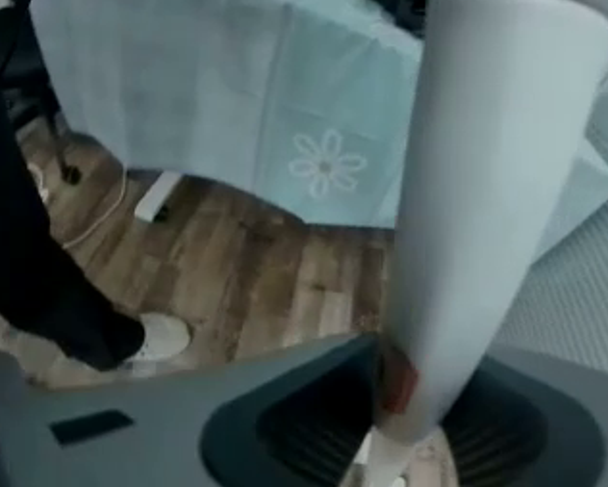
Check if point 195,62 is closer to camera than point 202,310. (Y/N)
Y
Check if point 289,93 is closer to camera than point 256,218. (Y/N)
Y
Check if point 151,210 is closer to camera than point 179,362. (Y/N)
N
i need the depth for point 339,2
40.8 cm
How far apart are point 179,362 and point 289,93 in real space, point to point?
70.7 cm
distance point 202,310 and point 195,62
64.1 cm
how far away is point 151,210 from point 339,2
83.5 cm
